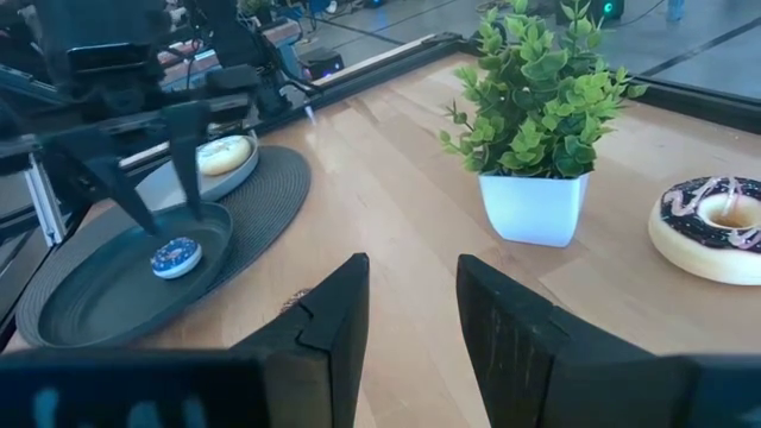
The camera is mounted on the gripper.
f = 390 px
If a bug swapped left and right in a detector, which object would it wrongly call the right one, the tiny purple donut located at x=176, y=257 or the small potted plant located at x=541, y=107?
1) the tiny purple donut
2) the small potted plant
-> 1
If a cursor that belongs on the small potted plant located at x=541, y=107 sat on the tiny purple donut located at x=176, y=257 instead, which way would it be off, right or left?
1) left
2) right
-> 1
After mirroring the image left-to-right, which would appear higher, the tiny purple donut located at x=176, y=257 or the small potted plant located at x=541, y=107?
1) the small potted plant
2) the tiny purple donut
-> 1
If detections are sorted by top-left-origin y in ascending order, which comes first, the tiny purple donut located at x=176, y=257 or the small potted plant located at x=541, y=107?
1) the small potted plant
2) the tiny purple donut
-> 1
